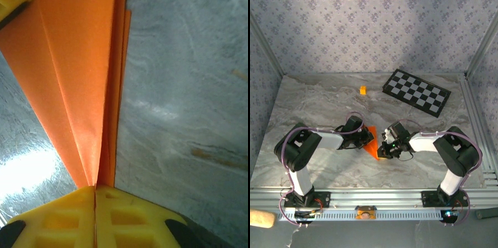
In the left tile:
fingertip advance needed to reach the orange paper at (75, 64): 8 millimeters
